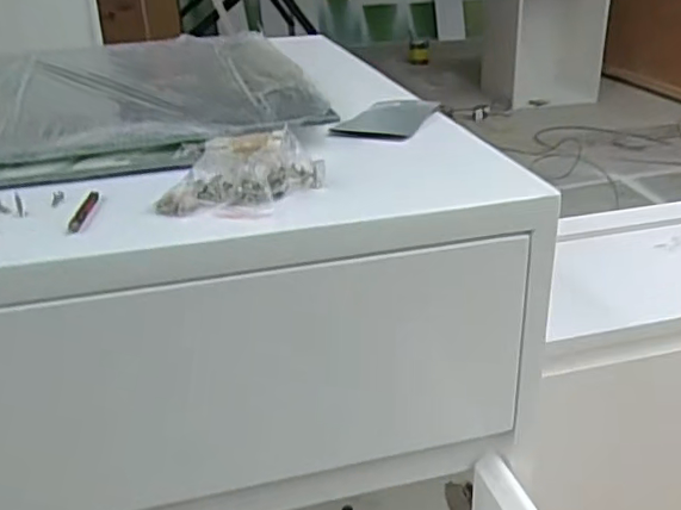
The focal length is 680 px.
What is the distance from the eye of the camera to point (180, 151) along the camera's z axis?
0.524 meters

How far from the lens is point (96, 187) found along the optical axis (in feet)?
1.591

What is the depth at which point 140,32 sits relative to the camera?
272.4cm

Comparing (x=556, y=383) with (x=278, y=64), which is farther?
(x=556, y=383)

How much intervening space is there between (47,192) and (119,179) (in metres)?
0.049

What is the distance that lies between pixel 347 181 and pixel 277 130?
0.306 feet

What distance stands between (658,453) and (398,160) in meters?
0.767

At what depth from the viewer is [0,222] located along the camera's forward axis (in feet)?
1.437

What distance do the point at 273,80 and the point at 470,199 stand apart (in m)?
0.300

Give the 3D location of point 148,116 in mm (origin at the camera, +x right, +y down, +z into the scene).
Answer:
(-160, -116, 577)

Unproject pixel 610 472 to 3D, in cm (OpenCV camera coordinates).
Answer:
(40.1, 32.4, 99.6)

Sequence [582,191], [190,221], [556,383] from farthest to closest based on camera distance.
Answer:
[582,191] → [556,383] → [190,221]

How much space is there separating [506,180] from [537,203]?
33mm

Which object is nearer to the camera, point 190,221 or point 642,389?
point 190,221

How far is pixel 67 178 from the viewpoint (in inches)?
19.71

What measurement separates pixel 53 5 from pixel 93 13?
120 mm

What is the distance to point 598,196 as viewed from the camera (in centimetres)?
272.1

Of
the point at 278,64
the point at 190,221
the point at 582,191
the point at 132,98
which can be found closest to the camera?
the point at 190,221

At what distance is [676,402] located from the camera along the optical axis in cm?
102.6

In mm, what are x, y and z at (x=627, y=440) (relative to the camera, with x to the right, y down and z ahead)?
(432, 278, 1003)

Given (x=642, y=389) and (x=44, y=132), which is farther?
(x=642, y=389)

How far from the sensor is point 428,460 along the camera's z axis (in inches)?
22.08

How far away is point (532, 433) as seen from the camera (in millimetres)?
530
